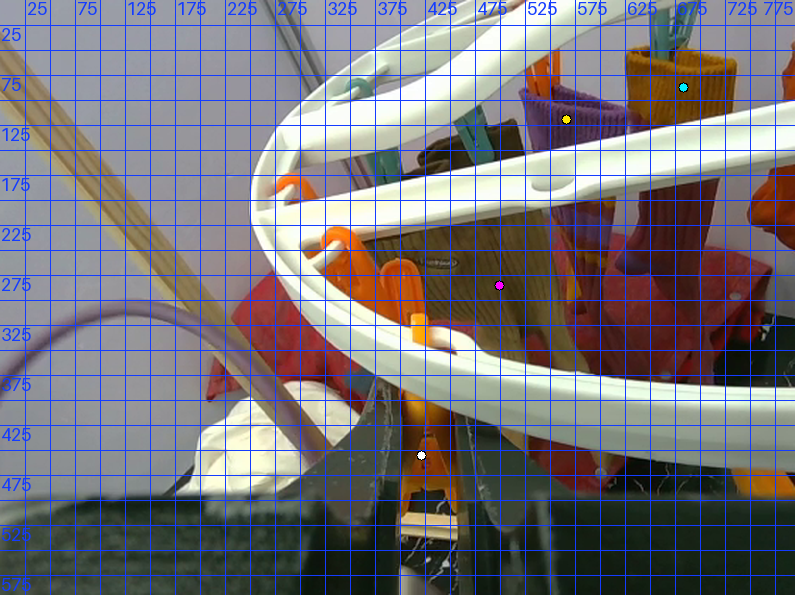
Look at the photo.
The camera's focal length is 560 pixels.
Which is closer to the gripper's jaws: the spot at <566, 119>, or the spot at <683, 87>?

the spot at <566, 119>

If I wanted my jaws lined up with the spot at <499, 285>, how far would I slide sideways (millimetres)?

42 mm to the right

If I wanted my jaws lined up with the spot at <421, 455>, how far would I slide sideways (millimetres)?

3 mm to the left

